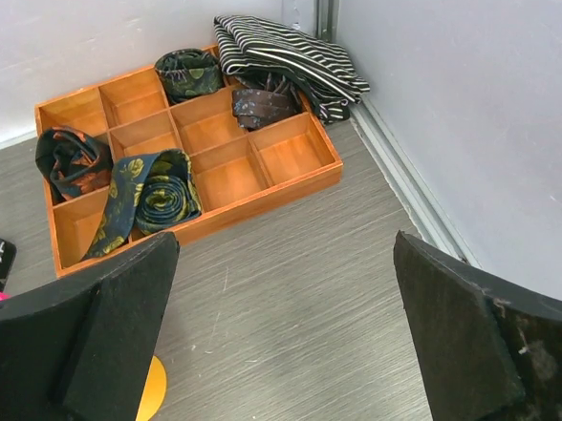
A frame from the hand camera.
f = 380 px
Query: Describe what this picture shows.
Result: An orange compartmented tray holding several rolled or folded dark fabric items, with a black-and-white striped cloth at its far corner, sits on a grey wood-look surface beside pale walls, with two dark gripper fingers in the foreground.
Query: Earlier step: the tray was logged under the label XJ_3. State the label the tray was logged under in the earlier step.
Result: The tray was logged under the label XJ_3.
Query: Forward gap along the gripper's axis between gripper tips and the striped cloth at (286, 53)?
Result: 35.2 cm
